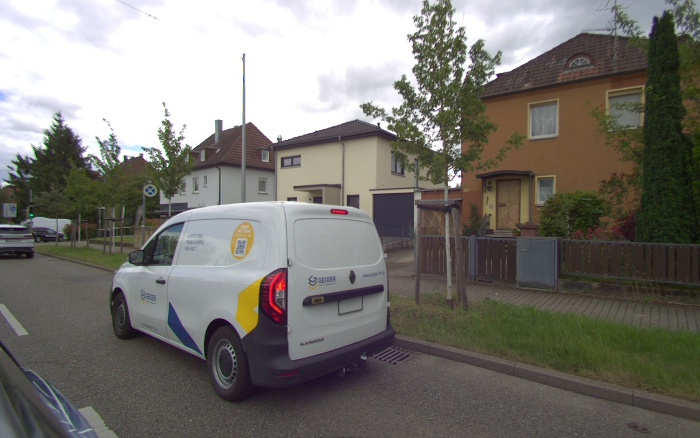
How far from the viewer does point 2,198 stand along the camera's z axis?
45.3 metres

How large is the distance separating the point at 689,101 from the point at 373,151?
15719 millimetres

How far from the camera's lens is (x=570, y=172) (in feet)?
47.3

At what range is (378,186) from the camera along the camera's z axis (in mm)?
21664

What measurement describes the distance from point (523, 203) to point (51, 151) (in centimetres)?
5599

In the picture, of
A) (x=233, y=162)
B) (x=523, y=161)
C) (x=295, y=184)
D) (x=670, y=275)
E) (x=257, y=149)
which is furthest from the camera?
(x=257, y=149)

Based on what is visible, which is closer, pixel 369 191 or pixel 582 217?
pixel 582 217

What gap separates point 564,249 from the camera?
293 inches

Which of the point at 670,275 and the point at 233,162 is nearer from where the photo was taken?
the point at 670,275

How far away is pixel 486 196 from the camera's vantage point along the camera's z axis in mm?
16340

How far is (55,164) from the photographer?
45257mm

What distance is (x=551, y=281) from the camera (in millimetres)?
7455

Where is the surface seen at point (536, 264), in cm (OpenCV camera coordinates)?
(400, 94, 758)

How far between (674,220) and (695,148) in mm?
1334

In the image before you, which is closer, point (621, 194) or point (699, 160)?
point (699, 160)

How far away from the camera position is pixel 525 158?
1535 cm

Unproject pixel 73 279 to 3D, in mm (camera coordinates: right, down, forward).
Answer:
(-8005, 1777, 10723)

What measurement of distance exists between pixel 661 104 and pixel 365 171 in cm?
1583

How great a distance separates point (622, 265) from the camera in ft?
22.3

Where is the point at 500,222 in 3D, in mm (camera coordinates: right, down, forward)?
(6902, 195, 16142)

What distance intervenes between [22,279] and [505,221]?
57.4ft

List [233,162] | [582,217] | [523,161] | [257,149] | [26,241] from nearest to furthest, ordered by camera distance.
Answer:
1. [582,217]
2. [523,161]
3. [26,241]
4. [233,162]
5. [257,149]

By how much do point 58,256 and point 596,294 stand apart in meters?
23.3
